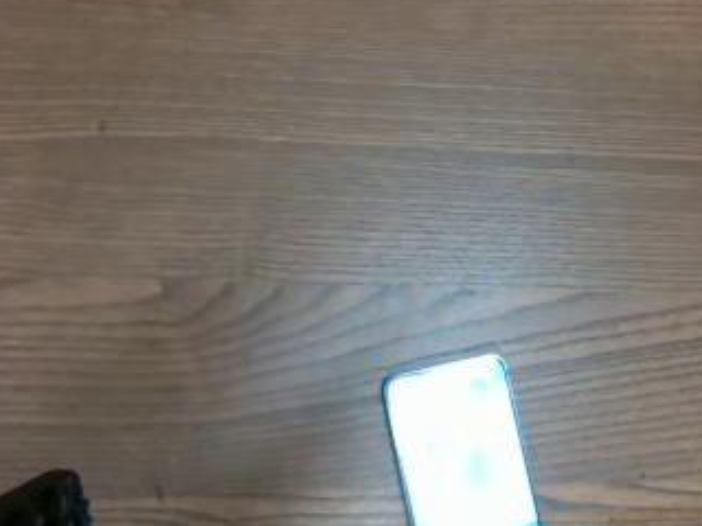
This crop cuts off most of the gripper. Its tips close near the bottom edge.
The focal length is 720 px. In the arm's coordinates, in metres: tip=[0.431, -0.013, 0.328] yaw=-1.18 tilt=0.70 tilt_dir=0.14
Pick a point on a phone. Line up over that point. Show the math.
Phone: at (450, 408)
Spot straight below the gripper: (318, 436)
Error right in the image ≈ 0.076 m
Error up in the image ≈ 0.016 m
Image right, in the arm's axes = (cos(yaw), sin(yaw)) = (cos(-1.18), sin(-1.18)) = (0.381, -0.925)
Image up, in the arm's axes = (-sin(yaw), cos(yaw)) = (0.925, 0.381)
Move = error right × image right + error up × image up = 0.076 × (0.381, -0.925) + 0.016 × (0.925, 0.381) = (0.044, -0.064) m
Target = tip + move = (0.431, -0.013) + (0.044, -0.064) = (0.475, -0.077) m
Length of the move = √(0.044² + (-0.064)²) = 0.078 m
Lined up to begin with (within 0.02 m)? 0.078 ≥ 0.02, so no
